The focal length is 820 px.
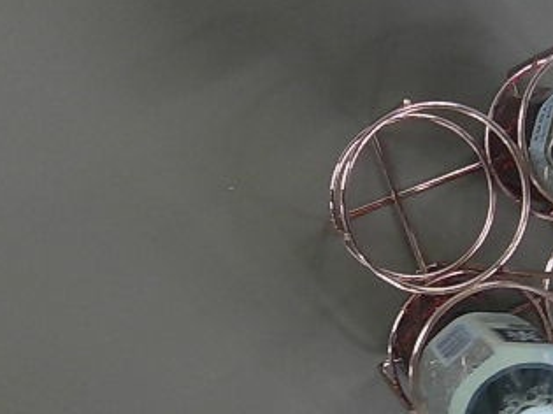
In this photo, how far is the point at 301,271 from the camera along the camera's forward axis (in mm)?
463

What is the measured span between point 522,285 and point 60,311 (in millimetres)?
258

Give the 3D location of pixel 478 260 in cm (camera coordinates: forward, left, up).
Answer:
(46.1, -11.5, -3.1)

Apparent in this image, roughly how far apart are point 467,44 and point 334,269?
0.493 ft

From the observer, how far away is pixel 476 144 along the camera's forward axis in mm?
457

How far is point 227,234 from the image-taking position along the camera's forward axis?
0.463m

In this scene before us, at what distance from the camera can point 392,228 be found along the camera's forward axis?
18.18 inches

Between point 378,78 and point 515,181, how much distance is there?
0.098 m

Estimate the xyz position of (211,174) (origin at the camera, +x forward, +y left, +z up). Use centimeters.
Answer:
(46.3, 3.6, 1.8)

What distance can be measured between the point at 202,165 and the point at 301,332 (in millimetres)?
109

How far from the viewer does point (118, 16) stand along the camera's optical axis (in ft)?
1.523

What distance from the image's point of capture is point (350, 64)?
462 mm

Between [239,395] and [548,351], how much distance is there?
18.6cm

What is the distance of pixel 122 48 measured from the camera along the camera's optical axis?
464 mm

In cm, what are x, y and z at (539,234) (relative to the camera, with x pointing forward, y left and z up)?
(45.9, -15.1, -1.6)

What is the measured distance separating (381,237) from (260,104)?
10.2 cm

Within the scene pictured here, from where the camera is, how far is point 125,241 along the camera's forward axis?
0.464m

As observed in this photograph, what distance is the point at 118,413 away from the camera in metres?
0.464
